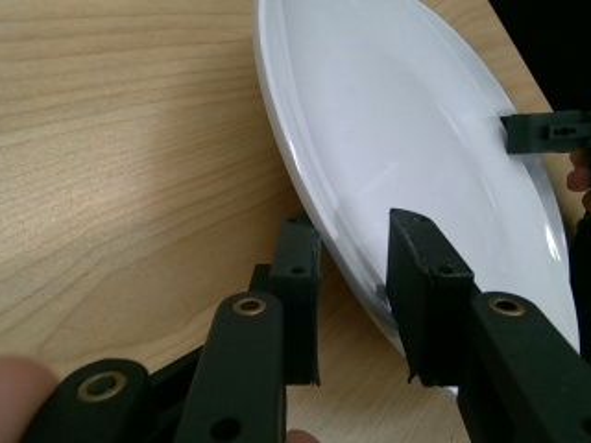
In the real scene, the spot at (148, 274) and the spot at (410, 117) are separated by 145 mm, point to point.
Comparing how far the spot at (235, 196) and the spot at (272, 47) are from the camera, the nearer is the spot at (272, 47).
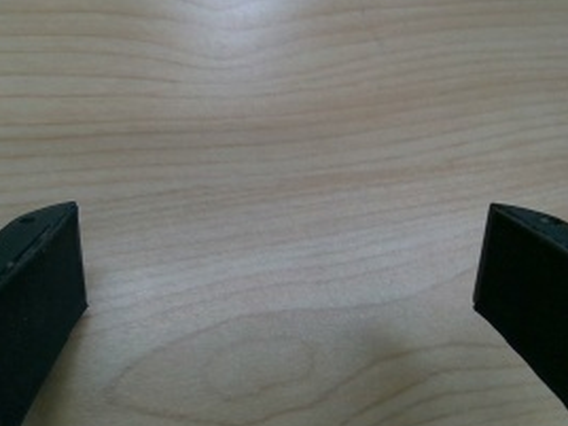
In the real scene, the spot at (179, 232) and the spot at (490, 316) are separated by 71 mm, point to point.
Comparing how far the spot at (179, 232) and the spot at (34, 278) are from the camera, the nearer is the spot at (34, 278).
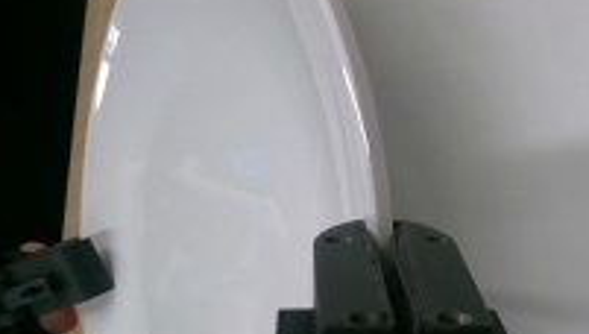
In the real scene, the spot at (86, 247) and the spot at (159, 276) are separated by 37 mm, point to point.
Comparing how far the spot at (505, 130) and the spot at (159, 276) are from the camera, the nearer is the spot at (505, 130).
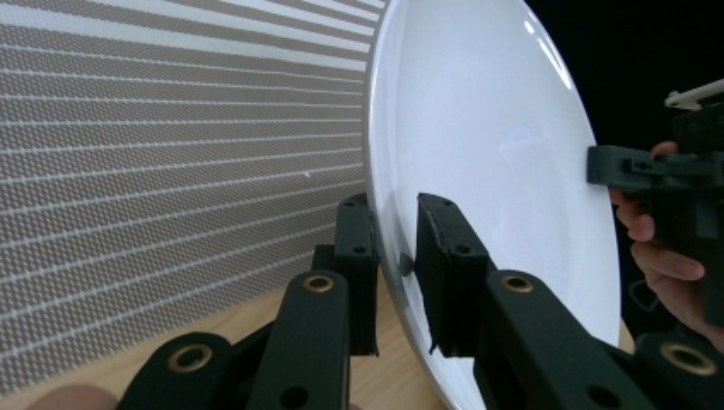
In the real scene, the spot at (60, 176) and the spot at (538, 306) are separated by 184 mm, point to point.
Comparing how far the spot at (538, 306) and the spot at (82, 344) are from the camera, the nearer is the spot at (538, 306).
